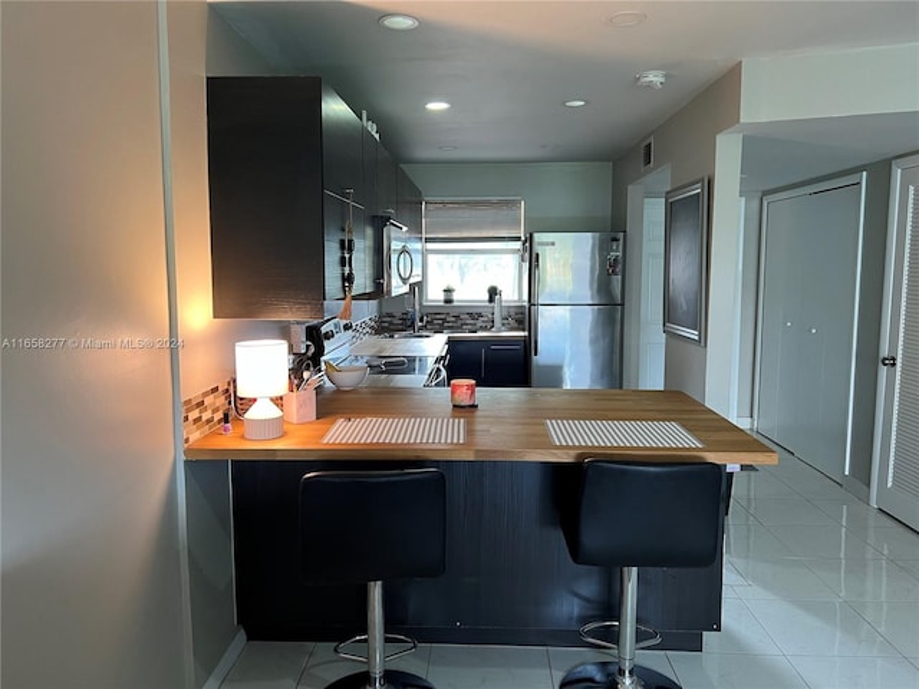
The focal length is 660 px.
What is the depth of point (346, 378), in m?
3.041
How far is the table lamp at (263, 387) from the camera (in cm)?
221.1
